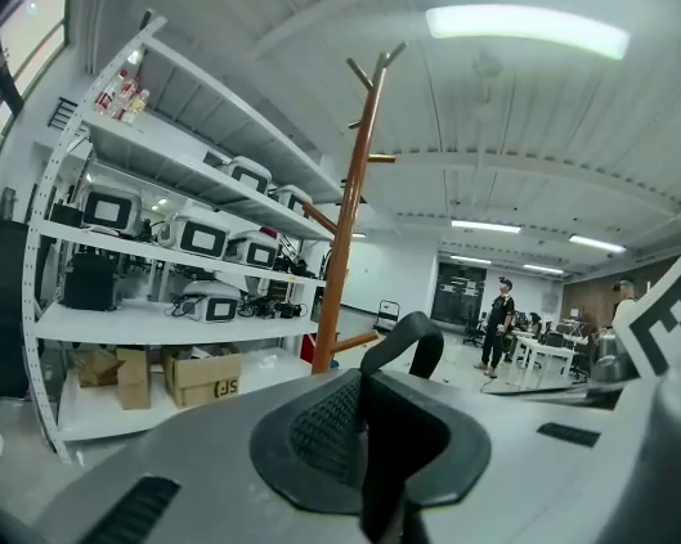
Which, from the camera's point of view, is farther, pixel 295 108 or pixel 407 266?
pixel 407 266

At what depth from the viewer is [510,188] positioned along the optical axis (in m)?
2.054

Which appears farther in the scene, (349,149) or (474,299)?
(474,299)

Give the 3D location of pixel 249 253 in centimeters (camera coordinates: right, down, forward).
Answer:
(-59.5, -11.9, 121.6)

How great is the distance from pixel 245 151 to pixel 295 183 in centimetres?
52.4

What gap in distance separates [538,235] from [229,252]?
4.787 meters

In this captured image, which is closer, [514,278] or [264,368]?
[264,368]

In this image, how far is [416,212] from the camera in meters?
3.860

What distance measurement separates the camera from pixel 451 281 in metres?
4.845

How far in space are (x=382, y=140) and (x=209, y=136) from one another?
6.271ft

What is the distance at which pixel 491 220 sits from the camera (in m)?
3.114

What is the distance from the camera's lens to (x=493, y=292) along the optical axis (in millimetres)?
4300

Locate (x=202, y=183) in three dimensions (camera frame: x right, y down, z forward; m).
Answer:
(-0.786, -0.503, 0.942)

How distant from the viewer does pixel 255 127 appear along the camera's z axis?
967 mm

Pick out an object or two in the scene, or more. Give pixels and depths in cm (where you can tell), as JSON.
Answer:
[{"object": "coat rack", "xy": [344, 226], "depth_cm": 33.4}, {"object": "black strap", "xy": [402, 336]}]

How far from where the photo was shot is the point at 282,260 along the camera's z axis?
1.578 metres

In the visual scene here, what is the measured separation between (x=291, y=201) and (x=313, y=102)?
138.1 cm

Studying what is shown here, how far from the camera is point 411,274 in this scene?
467.0 cm
